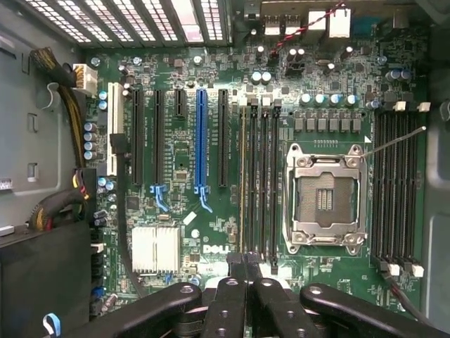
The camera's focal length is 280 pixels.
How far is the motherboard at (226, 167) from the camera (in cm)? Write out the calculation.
Physical size ≈ 31.7 cm
Edges: (89, 166), (423, 170)
Size in pixels = sqrt((423 - 89)^2 + (170 - 166)^2) = 334 px
Depth = focal length * physical size / size in pixels = 280 * 31.7 / 334 = 26.6 cm
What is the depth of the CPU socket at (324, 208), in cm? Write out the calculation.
Physical size ≈ 8.2 cm
Edges: (324, 244), (325, 154)
Size in pixels = sqrt((325 - 324)^2 + (244 - 154)^2) = 90 px
Depth = focal length * physical size / size in pixels = 280 * 8.2 / 90 = 25.5 cm
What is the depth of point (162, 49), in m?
0.264
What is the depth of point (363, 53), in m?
0.254
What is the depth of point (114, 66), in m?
0.267
